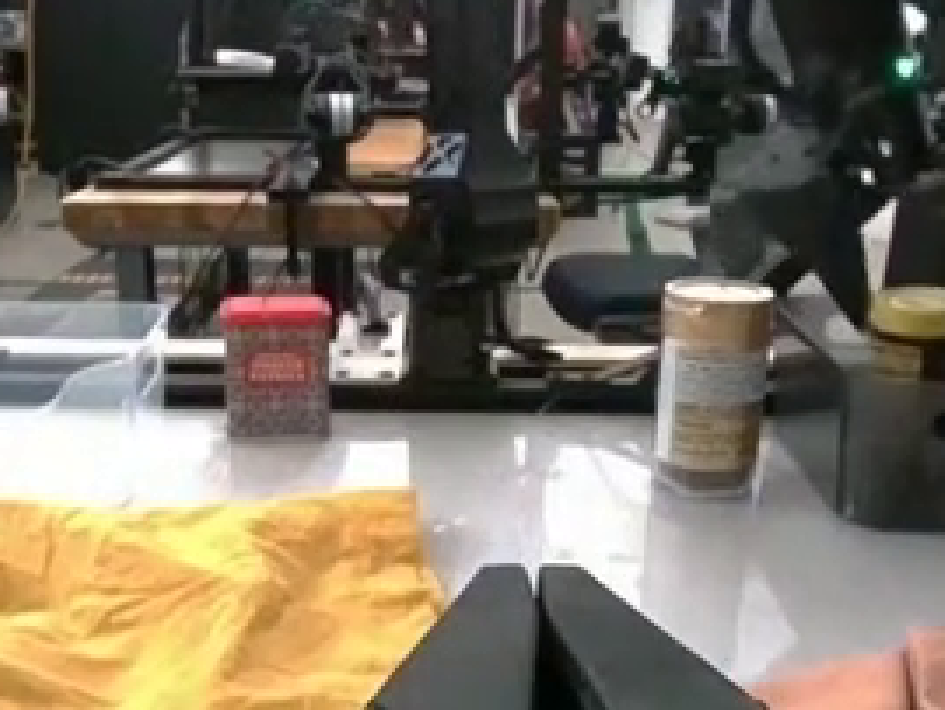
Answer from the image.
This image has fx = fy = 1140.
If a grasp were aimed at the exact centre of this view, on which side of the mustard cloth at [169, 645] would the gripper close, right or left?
Right

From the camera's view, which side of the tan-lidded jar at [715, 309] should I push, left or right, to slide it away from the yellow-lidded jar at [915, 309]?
Right

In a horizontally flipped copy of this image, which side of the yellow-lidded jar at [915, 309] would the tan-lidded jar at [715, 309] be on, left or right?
Right

